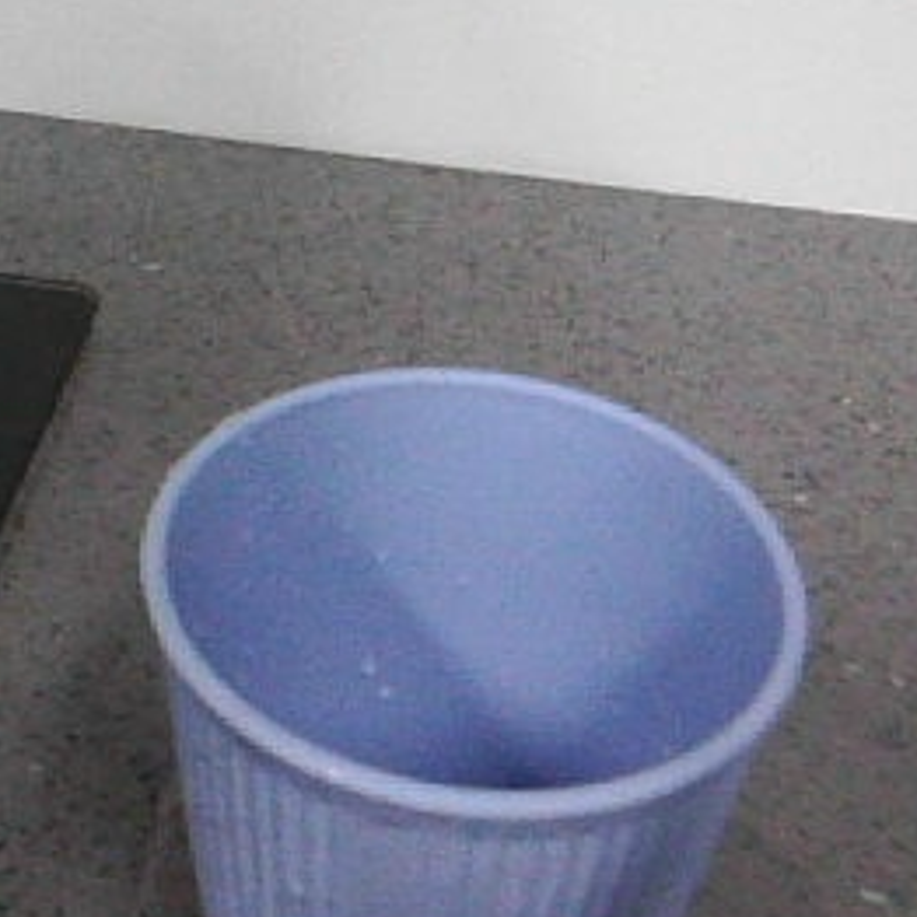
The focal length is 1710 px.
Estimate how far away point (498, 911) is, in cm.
19.0
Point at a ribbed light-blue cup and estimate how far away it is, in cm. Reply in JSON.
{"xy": [488, 628], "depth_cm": 26.0}
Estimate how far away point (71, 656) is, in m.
0.342
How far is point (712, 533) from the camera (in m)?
0.233
